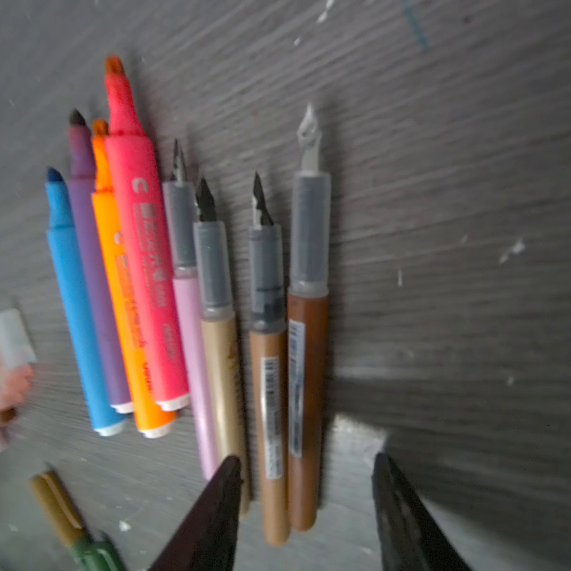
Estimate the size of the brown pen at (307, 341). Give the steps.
Physical size ≈ 12.6 cm
Endpoints: (304, 530), (311, 106)
Apparent size = √((311 - 304)² + (530 - 106)²) = 424 px
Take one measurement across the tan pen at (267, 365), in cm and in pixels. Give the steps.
Physical size ≈ 11.3 cm
Endpoints: (265, 205), (271, 544)
Apparent size = √((271 - 265)² + (544 - 205)²) = 339 px
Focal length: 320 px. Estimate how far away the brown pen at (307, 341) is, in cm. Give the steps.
Distance from the camera = focal length × physical size / apparent size = 320 × 12.6 / 424 = 9.5 cm
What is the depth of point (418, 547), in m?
0.068
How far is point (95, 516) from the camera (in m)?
0.223
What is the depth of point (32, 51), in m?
0.148
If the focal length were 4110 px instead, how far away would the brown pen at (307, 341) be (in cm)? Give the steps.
Distance from the camera = focal length × physical size / apparent size = 4110 × 12.6 / 424 = 122.1 cm
